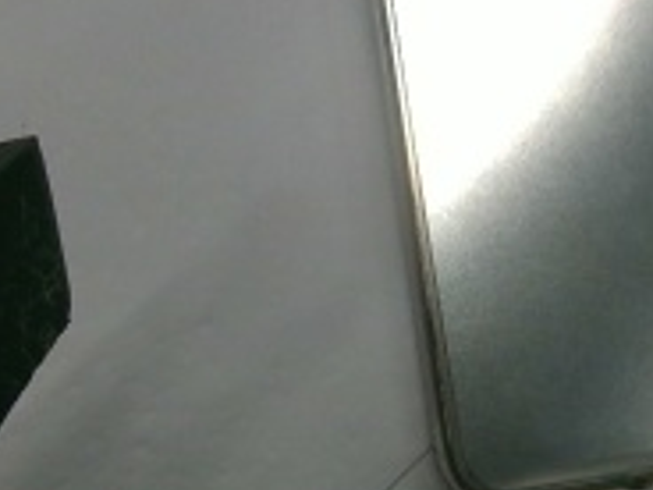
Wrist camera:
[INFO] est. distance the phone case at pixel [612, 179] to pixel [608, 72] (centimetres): 2
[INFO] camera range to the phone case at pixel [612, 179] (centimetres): 13
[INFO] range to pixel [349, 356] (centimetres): 13
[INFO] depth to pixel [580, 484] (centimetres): 12
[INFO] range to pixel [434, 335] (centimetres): 13
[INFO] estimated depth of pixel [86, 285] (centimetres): 13
